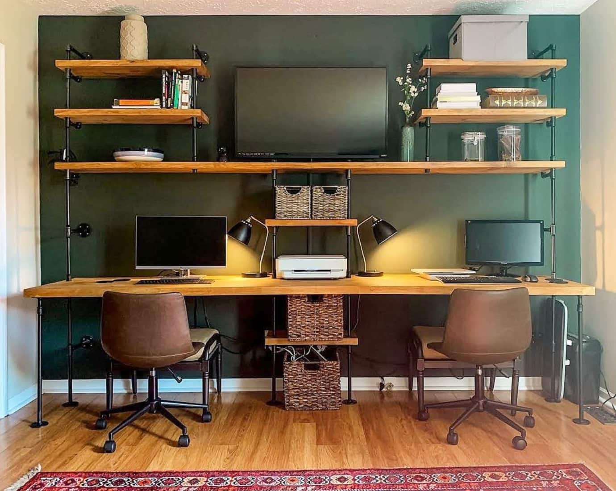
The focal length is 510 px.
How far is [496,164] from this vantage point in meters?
3.06

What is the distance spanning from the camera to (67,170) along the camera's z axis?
3227 mm

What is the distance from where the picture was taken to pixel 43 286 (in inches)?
114

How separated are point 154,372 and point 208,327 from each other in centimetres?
75

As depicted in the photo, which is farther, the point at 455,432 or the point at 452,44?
the point at 452,44

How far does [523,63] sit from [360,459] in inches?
97.4

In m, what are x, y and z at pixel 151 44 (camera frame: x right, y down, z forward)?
(-1.04, -1.34, 3.38)

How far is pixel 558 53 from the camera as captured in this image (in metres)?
3.41

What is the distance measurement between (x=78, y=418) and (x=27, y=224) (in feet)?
4.15

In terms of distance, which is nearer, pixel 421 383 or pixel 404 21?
pixel 421 383

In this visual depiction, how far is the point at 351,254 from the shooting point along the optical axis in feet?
11.3

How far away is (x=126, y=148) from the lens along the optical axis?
3086 millimetres

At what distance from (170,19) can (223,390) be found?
251cm

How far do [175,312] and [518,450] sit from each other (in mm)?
1826

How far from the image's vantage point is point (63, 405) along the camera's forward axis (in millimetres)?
3160

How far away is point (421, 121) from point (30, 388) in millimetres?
3038

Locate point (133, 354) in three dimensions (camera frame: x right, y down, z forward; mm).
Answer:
(-880, 547, 2547)

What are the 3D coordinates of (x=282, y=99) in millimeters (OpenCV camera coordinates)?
(-164, -934, 3234)

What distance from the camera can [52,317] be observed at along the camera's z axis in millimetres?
3406

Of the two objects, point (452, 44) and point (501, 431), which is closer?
point (501, 431)

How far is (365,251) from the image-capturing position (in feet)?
11.2
